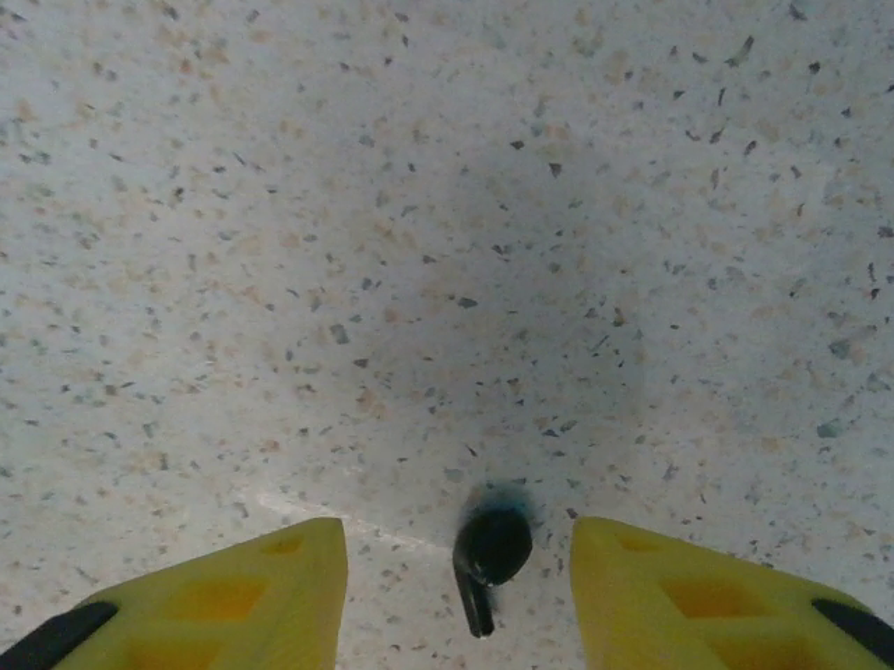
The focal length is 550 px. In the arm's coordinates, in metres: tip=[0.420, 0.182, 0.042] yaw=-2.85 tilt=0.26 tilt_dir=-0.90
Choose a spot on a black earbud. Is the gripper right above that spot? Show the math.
Black earbud: pixel (492, 547)
Spot straight below the gripper: (469, 467)
Offset right in the image ≈ 0.006 m
Offset up in the image ≈ -0.015 m
Image right, in the arm's axes = (cos(yaw), sin(yaw)) = (cos(-2.85), sin(-2.85)) = (-0.958, -0.287)
Image up, in the arm's axes = (-sin(yaw), cos(yaw)) = (0.287, -0.958)
Move = offset right × image right + offset up × image up = 0.006 × (-0.958, -0.287) + (-0.015) × (0.287, -0.958) = (-0.010, 0.013) m
Goal = tip + move = (0.420, 0.182) + (-0.010, 0.013) = (0.410, 0.195) m
Distance to move = √((-0.010)² + 0.013²) = 0.016 m
Lined up (within 0.02 m)? 0.016 < 0.02, so yes
